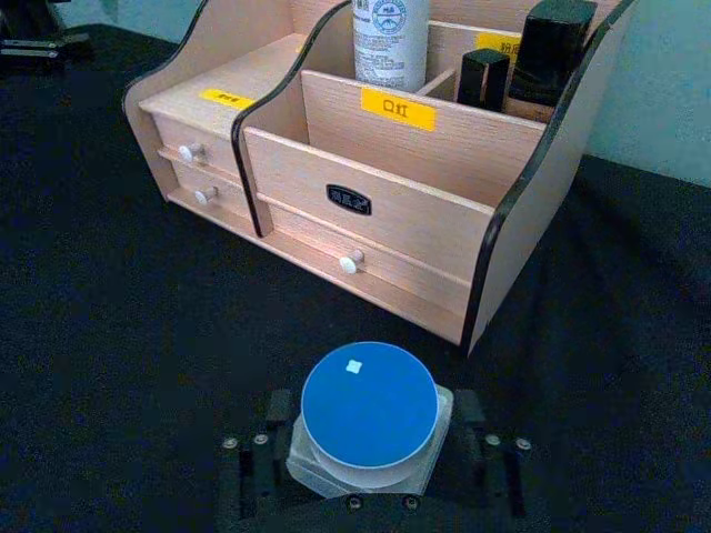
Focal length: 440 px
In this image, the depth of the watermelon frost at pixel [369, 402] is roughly 15 centimetres.
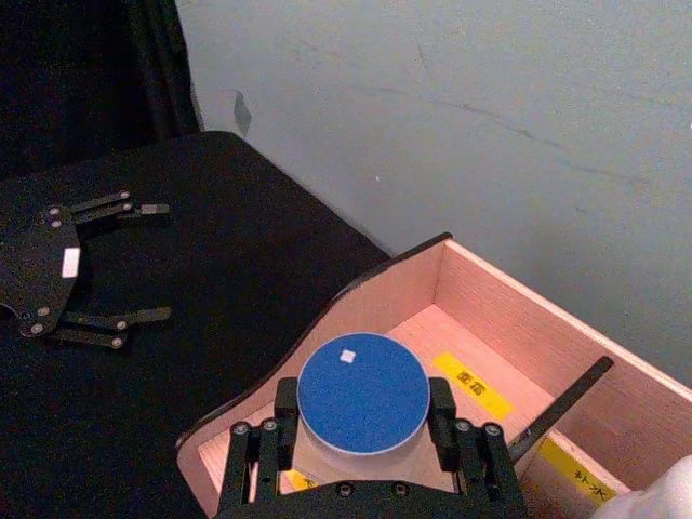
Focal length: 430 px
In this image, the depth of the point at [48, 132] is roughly 72 centimetres.
